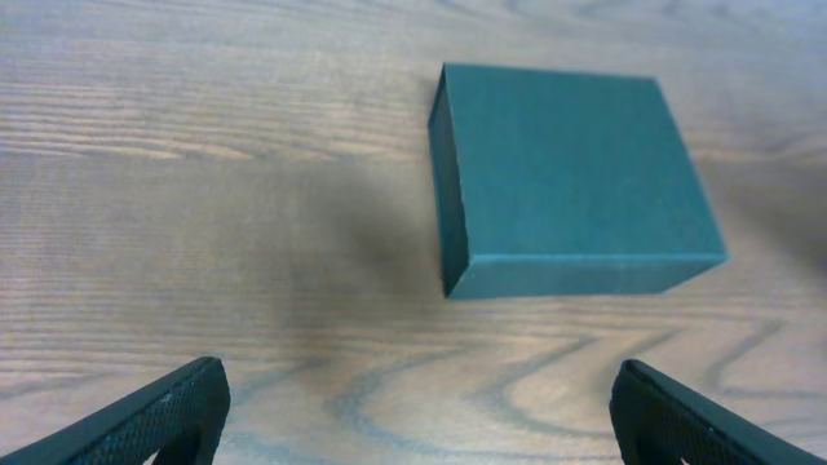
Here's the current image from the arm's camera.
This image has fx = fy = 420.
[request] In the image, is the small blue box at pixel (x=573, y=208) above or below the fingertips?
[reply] Above.
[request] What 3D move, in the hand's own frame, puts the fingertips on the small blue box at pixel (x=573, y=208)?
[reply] 11.4 cm to the right, 4.6 cm down, 21.1 cm forward.
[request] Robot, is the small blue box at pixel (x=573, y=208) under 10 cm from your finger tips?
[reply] No.
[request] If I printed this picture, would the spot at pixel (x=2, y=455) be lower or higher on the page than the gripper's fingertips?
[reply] Lower.
